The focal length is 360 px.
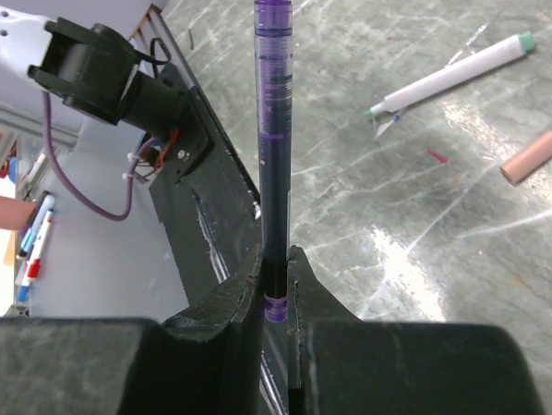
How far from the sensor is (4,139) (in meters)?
1.11

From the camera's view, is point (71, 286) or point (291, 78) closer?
point (291, 78)

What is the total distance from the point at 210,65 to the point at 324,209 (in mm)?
279

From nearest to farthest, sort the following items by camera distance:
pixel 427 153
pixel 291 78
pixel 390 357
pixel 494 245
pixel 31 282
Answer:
pixel 390 357
pixel 291 78
pixel 494 245
pixel 427 153
pixel 31 282

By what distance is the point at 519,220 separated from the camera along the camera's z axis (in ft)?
0.64

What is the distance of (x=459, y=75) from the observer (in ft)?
0.76

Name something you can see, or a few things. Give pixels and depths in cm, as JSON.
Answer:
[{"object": "purple pen", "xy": [274, 128], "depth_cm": 10.0}]

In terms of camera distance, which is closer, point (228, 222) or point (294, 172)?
point (294, 172)

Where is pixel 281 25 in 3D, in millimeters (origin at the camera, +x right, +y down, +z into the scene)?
(1, -44, 87)

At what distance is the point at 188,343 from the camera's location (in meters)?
0.04

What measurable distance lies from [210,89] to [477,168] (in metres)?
0.33

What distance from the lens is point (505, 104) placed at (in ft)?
0.70

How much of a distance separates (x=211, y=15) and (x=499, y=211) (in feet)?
1.47

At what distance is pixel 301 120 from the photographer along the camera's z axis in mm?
328

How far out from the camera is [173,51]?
0.54 m

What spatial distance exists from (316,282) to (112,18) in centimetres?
69.7

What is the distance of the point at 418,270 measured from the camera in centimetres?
22.4

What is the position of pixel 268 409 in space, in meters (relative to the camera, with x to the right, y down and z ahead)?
(-0.002, 0.058, 0.103)
